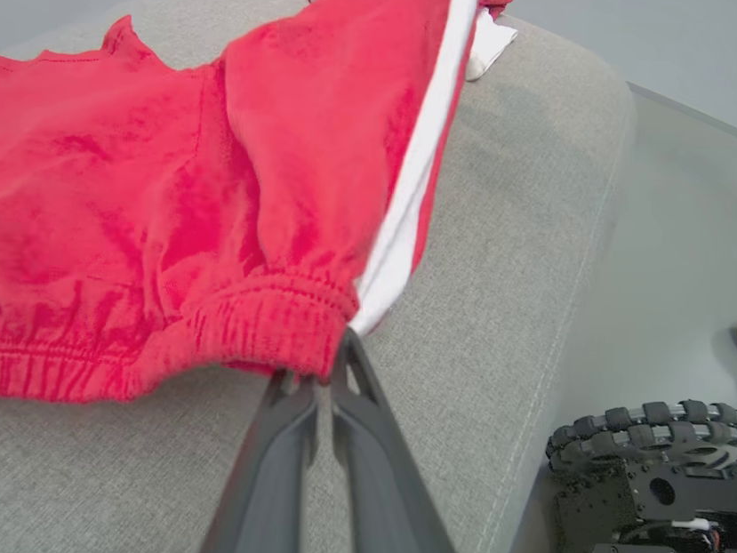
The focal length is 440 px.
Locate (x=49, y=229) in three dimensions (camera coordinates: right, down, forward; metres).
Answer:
(-0.146, -0.022, 0.187)

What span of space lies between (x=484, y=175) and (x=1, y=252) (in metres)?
0.289

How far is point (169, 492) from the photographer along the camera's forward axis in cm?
15.7

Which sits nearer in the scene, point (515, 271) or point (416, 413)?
point (416, 413)

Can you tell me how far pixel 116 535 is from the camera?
144 millimetres

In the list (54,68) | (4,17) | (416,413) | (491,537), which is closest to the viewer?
(491,537)

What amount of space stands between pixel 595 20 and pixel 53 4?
1.094 meters

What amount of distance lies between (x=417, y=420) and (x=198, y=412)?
0.320 feet

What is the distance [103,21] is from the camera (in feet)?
1.270

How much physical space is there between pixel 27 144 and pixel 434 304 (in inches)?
9.54

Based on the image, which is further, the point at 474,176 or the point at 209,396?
the point at 474,176

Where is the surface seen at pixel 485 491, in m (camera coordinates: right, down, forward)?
(0.051, 0.093, 0.187)

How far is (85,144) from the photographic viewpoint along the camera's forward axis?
0.236m

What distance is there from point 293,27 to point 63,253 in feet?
0.587

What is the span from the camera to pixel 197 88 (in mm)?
285

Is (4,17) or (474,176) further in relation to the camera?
(4,17)

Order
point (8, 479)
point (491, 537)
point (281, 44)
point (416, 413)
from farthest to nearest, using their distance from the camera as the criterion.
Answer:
point (281, 44) → point (416, 413) → point (491, 537) → point (8, 479)

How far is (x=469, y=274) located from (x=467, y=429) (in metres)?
0.095

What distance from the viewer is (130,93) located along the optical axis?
0.271m

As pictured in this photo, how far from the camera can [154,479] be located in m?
0.158

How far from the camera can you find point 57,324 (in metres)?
0.159

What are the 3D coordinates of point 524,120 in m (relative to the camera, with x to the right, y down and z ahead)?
(0.128, -0.130, 0.383)

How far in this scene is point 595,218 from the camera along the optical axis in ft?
1.065
